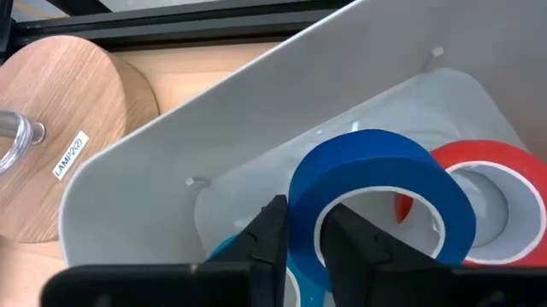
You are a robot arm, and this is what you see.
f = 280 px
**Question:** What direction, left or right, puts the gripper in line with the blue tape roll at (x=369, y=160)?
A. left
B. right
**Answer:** B

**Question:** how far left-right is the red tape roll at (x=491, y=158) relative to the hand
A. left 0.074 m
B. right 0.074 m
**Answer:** B

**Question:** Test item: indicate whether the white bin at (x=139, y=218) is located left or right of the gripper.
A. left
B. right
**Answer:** A

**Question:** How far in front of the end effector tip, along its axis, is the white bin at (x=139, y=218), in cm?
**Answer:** 0.5 cm

